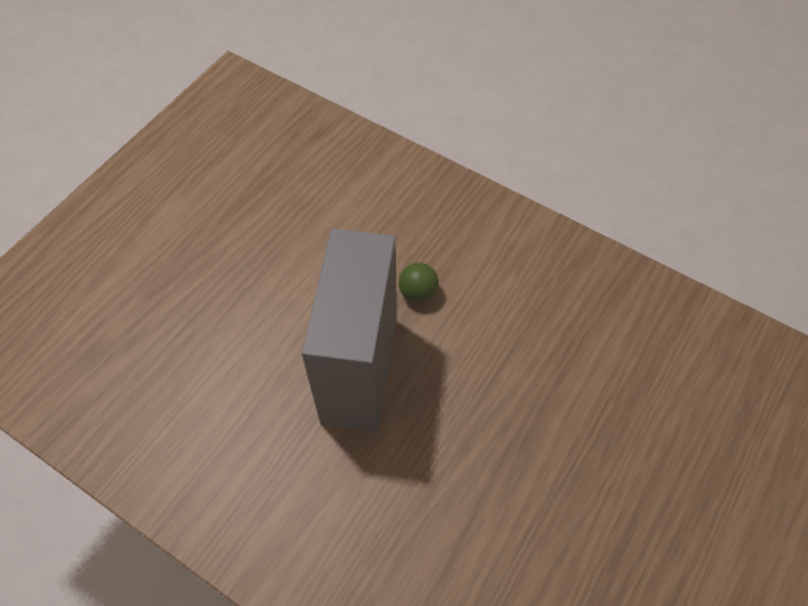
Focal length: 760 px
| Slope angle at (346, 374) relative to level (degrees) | 90 degrees |
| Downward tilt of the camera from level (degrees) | 60 degrees |
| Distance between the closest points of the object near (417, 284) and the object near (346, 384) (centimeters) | 2.7 centimetres |
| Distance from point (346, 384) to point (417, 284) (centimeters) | 22.6 centimetres |
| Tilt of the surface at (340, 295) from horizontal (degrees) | 0 degrees |
